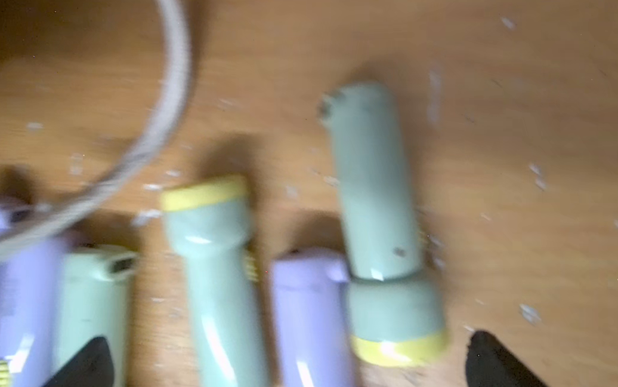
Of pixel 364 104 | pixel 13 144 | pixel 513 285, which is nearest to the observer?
pixel 364 104

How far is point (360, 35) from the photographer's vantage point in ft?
0.73

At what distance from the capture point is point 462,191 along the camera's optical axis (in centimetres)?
22.2

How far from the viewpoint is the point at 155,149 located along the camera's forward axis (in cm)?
24.2

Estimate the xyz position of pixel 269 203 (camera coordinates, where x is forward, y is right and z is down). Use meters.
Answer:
(0.236, -0.024, 0.004)

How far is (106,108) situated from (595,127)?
27.7 cm

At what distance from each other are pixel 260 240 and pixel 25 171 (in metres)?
0.17

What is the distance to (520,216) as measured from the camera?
21.9 centimetres

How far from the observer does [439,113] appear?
0.722 ft

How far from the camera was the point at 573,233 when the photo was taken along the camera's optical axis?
0.709 ft

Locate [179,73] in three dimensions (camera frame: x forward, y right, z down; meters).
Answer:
(0.237, -0.081, -0.070)

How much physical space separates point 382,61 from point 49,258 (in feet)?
0.70

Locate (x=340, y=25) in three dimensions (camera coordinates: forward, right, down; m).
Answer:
(0.224, 0.018, -0.091)

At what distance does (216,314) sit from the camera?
0.682ft

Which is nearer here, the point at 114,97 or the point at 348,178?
the point at 348,178

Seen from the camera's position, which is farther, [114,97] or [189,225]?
[114,97]

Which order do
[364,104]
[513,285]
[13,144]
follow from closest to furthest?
[364,104] < [513,285] < [13,144]

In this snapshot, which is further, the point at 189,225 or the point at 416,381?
the point at 416,381

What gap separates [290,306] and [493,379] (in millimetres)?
115

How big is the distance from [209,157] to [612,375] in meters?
0.23

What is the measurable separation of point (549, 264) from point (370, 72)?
0.418ft

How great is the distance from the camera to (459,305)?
226mm

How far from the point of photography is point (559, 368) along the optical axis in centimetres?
22.2
